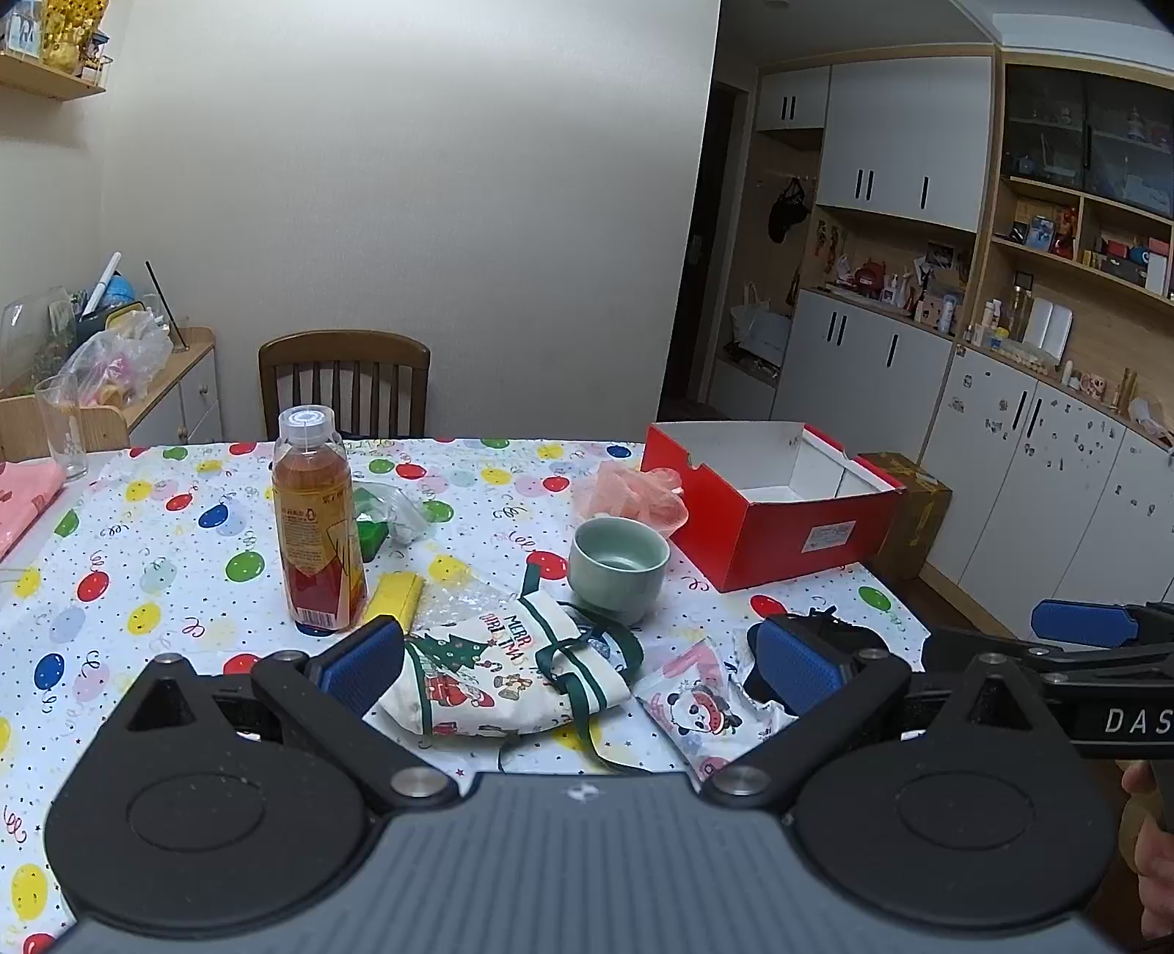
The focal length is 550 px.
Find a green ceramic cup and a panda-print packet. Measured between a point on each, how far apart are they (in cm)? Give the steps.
Green ceramic cup: at (605, 568), depth ~ 45.2 cm
Panda-print packet: at (695, 697), depth ~ 38.3 cm
Difference across the image ~ 11.1 cm
Depth difference = 45.2 - 38.3 = 6.9 cm
Distance = sqrt(difference across the image**2 + depth difference**2) = sqrt(11.1**2 + 6.9**2) = 13.1 cm
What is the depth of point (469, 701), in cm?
34.0
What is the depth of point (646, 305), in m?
1.54
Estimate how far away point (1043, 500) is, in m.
1.45
